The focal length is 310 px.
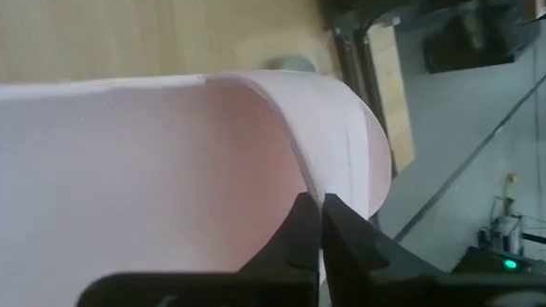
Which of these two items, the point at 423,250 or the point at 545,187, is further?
the point at 545,187

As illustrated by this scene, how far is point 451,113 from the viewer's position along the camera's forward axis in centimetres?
252.9

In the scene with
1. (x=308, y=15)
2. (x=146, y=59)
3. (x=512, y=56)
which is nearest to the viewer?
(x=146, y=59)

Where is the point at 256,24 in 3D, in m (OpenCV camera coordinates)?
(-0.024, -0.192, 0.459)

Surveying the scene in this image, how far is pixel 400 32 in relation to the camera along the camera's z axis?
2.051m

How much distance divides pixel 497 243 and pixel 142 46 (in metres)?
3.943

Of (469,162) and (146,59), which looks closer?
(146,59)

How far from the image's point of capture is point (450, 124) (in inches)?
99.62

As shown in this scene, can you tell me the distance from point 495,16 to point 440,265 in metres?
1.982

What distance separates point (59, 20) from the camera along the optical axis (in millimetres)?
203

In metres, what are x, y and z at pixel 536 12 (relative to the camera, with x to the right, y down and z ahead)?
(1.095, -0.585, 1.248)

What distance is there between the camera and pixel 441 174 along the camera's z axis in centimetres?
250.7

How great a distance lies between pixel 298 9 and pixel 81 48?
1.234 ft

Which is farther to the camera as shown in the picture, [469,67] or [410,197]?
[410,197]

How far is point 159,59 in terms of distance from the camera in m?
0.240

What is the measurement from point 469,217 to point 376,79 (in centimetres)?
291.4

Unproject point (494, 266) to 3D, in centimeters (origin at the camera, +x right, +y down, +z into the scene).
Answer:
(201.2, 102.9, 270.9)

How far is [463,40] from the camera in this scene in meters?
1.979

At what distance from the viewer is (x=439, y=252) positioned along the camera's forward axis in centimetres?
258.9

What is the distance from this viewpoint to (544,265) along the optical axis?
2683 millimetres

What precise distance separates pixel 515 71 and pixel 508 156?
3.024 ft

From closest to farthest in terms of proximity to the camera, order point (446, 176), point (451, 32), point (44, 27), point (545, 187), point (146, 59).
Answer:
1. point (44, 27)
2. point (146, 59)
3. point (451, 32)
4. point (446, 176)
5. point (545, 187)

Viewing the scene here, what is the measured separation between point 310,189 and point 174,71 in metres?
0.189
